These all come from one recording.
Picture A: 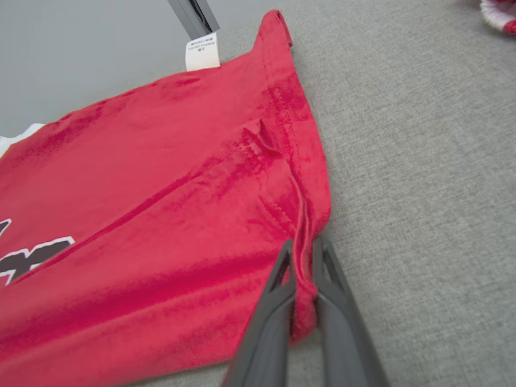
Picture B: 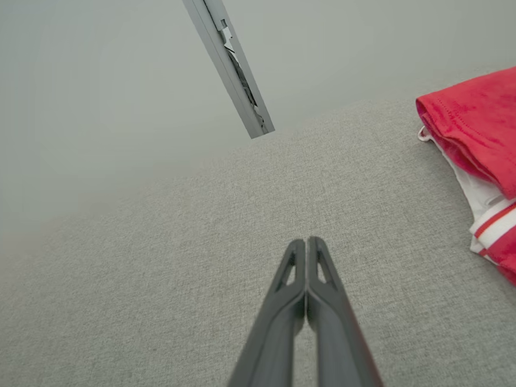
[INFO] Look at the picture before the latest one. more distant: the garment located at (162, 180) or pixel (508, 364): The garment located at (162, 180)
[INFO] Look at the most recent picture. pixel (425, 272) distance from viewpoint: 15 centimeters
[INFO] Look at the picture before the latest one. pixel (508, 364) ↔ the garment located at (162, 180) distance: 17 centimeters
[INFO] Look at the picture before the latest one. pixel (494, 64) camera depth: 13 centimeters
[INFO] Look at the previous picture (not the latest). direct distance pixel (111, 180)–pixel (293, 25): 19 centimeters
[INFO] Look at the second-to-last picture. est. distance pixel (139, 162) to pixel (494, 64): 20 centimeters
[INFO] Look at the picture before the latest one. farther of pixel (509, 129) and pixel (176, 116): Pixel (176, 116)
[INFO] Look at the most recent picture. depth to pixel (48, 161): 80 centimeters
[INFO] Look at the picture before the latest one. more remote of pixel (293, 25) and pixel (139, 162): Pixel (293, 25)
